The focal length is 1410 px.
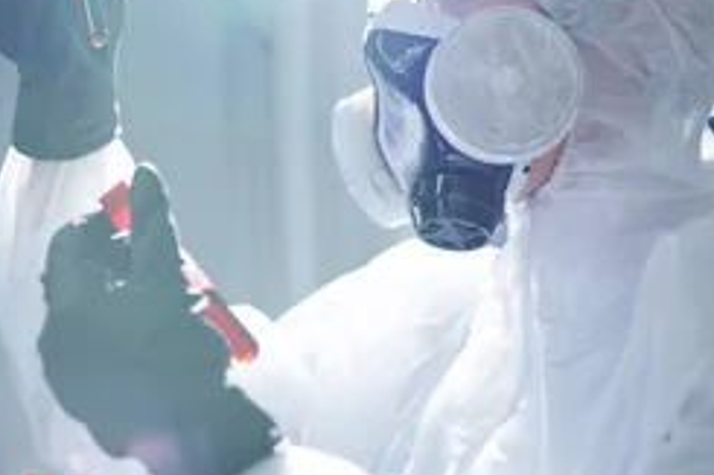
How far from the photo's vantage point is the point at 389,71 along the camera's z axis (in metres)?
1.11

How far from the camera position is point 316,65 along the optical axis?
6.19ft

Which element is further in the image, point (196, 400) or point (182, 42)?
point (182, 42)

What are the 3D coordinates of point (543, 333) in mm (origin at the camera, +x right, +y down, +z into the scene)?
(145, 74, 1149)

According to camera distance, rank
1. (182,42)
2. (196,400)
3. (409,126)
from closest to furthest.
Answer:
(196,400) → (409,126) → (182,42)

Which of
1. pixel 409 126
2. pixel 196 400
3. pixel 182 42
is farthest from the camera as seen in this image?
pixel 182 42

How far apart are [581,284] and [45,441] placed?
44 cm

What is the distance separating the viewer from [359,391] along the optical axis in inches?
49.3

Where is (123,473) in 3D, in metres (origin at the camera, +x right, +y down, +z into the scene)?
(-0.19, 0.20, 1.17)

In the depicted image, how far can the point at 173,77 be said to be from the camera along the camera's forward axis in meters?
1.54

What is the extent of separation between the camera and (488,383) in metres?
1.18

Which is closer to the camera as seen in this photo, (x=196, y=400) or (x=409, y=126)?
(x=196, y=400)

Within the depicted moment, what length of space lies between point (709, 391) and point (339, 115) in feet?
1.61

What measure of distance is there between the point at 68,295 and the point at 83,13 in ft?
1.00

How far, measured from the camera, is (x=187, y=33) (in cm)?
160

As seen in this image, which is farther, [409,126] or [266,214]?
[266,214]

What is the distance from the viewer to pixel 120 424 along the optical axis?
86 cm

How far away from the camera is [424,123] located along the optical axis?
42.7 inches

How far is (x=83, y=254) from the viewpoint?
0.88 meters

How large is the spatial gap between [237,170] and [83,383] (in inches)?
35.9

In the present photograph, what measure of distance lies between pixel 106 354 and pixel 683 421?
0.35m

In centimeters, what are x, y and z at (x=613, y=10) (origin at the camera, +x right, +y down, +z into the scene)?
(20, -18, 115)

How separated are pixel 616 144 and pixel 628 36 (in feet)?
0.29
